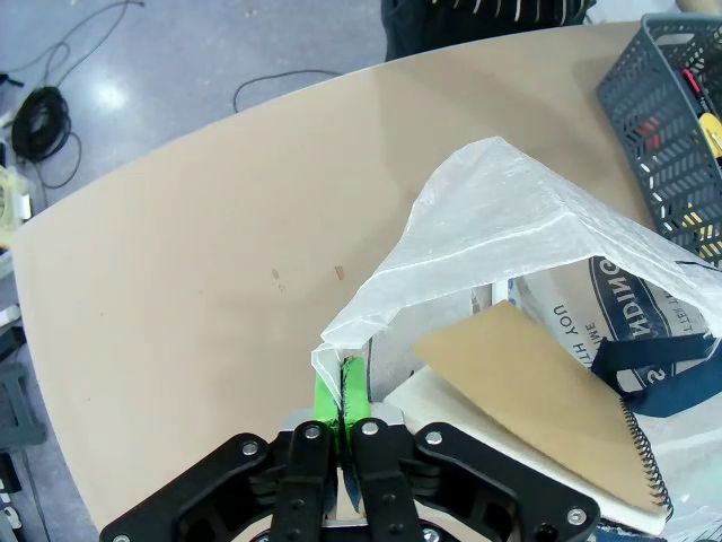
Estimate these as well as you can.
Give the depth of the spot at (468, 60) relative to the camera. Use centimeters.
roughly 38.5 cm
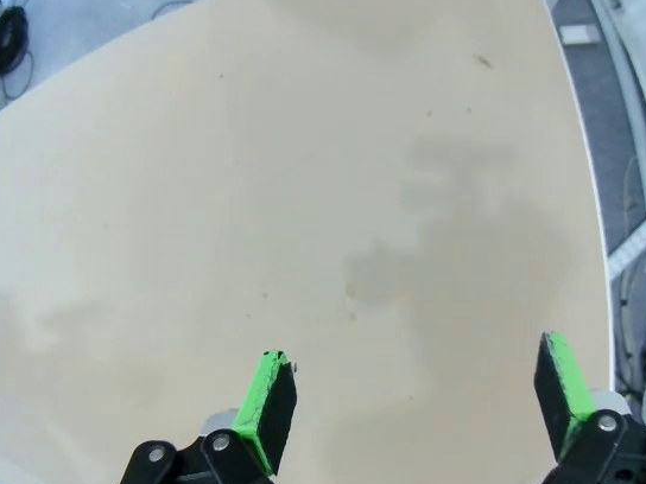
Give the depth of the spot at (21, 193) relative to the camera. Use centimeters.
roughly 47.0 cm
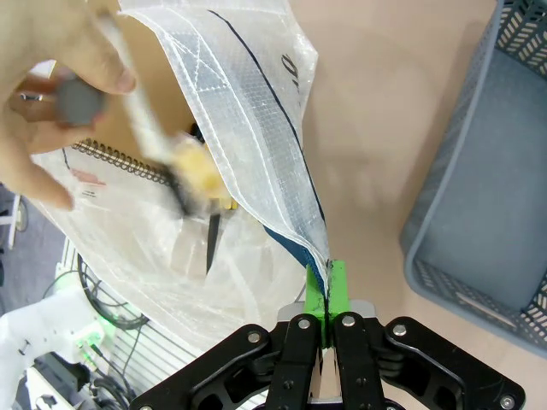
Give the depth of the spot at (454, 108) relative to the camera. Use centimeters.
roughly 29.3 cm
